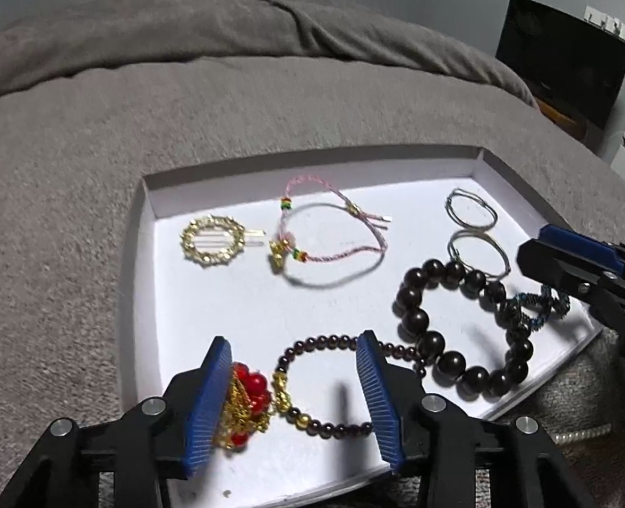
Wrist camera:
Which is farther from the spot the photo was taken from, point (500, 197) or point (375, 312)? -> Point (500, 197).
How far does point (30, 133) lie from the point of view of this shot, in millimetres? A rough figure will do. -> Approx. 275 millimeters.
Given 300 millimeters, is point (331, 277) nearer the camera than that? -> Yes.
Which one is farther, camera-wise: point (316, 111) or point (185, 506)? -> Point (316, 111).
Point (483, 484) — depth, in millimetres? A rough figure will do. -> Approx. 102 millimeters.
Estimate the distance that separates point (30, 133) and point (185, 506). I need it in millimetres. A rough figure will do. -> Approx. 435 millimeters.
